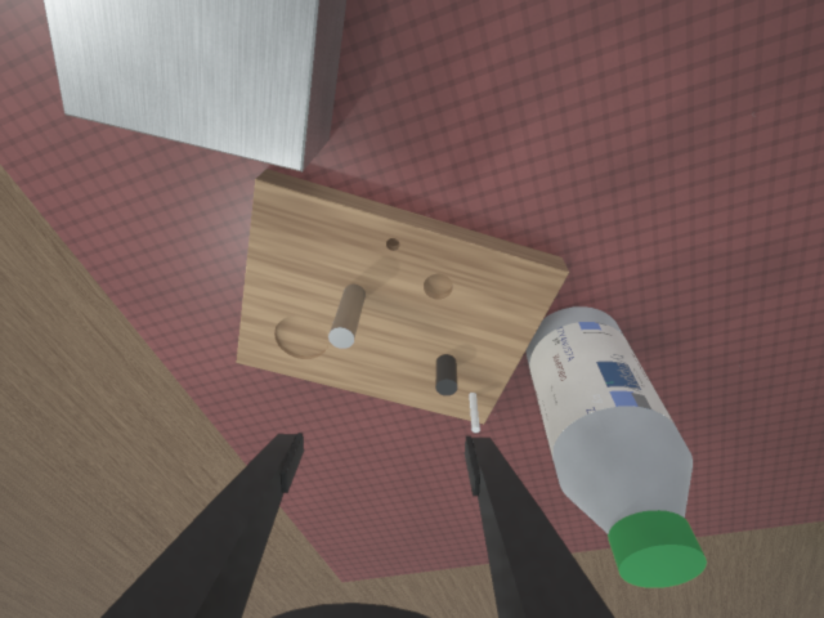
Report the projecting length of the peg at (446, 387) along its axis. 0.8 inches
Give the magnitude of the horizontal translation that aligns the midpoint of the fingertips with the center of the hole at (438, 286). 0.8 inches
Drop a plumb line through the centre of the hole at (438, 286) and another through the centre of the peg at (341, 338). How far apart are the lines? 1.8 inches
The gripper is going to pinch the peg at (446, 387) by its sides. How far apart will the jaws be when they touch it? 0.5 inches
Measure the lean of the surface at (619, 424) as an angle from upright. 0°
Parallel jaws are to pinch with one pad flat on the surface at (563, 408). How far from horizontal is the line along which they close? 0°
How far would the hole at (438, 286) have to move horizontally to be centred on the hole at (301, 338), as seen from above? 3.4 inches
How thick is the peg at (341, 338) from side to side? 0.5 inches
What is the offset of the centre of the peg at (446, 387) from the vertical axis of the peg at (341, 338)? 2.7 inches
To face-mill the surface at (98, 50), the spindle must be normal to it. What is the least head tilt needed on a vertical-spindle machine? 0°
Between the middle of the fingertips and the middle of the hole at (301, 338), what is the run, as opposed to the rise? 2.6 inches
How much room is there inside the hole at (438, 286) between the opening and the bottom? 0.2 inches
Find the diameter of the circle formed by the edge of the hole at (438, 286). 0.6 inches
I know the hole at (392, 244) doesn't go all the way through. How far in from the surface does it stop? 0.2 inches
